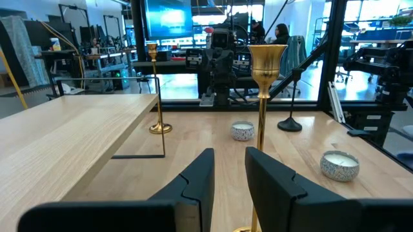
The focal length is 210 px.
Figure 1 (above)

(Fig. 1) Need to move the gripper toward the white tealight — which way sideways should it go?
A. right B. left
A

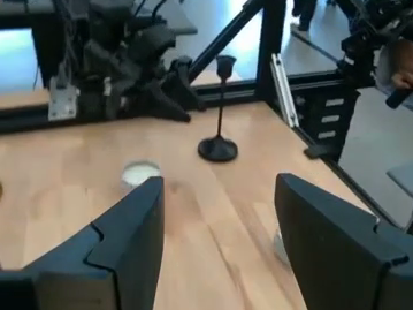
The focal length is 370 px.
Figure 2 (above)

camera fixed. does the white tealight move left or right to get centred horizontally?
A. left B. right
B

